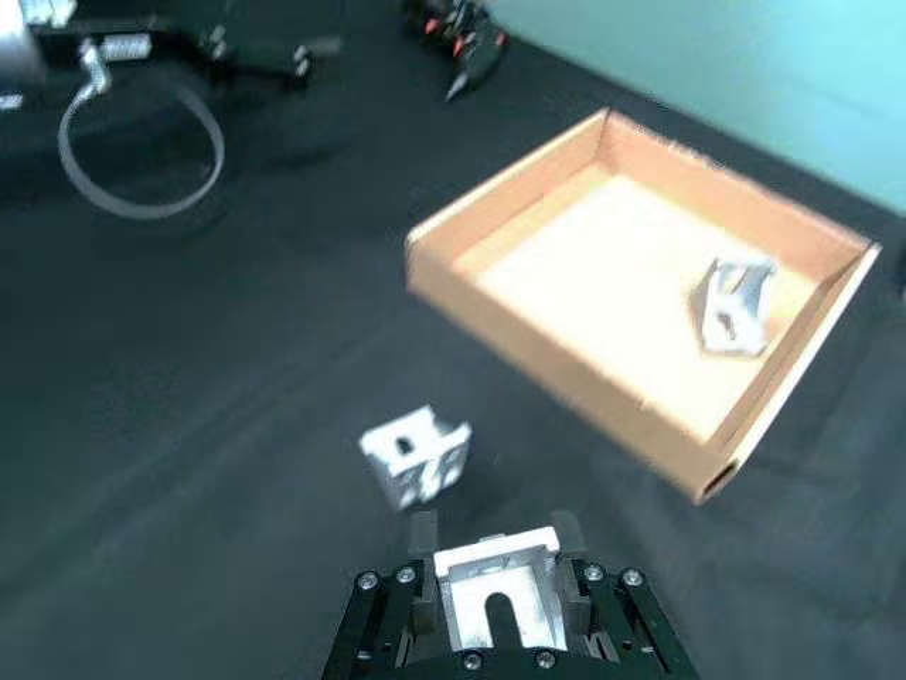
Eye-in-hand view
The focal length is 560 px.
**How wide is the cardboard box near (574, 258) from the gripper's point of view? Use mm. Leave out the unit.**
202

